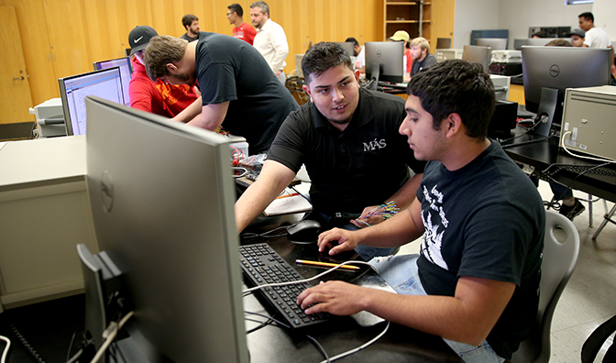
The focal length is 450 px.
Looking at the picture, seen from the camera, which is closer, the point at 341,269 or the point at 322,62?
the point at 341,269

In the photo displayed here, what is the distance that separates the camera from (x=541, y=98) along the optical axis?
2.64 meters

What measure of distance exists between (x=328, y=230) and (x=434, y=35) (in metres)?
7.97

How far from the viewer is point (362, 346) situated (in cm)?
88

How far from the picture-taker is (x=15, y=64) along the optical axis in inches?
242

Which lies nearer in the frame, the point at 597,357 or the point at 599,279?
the point at 597,357

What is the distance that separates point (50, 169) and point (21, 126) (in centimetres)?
644

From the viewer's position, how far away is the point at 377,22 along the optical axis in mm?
8368

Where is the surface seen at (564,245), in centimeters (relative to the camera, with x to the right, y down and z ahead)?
(68, 17, 119)

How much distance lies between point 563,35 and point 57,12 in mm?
8481

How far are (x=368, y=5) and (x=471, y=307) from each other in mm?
8145

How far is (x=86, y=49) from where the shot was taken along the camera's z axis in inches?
262

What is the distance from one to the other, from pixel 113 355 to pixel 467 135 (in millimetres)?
844

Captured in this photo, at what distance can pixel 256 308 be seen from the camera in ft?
3.31

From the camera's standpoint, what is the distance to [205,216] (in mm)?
488

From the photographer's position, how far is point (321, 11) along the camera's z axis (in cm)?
795

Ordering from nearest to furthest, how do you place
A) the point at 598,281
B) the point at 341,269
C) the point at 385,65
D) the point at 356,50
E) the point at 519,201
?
the point at 519,201 < the point at 341,269 < the point at 598,281 < the point at 385,65 < the point at 356,50

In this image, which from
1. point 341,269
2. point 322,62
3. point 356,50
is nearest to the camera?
point 341,269

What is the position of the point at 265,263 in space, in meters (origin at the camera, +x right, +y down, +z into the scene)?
(-0.11, 0.22, 1.19)

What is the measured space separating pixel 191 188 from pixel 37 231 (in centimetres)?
69

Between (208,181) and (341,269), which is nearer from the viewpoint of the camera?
(208,181)

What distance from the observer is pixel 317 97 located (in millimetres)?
1637

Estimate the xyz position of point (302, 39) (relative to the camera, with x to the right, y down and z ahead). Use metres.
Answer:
(-0.11, -2.51, 7.94)
